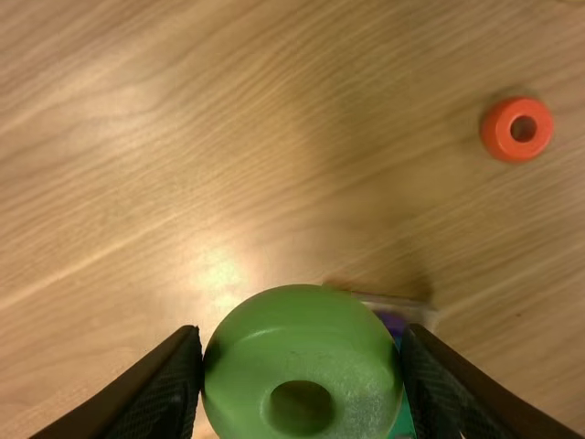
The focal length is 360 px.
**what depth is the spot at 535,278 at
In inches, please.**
10.5in.

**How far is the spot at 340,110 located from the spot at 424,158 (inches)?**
2.7in.

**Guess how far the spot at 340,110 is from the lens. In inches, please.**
9.6in.

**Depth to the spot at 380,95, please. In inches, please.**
9.6in.

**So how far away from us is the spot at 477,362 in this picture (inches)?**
11.0in.

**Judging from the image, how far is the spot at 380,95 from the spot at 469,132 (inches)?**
2.7in.

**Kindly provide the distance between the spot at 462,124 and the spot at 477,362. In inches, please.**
7.2in.

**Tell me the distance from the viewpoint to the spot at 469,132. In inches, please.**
9.8in.

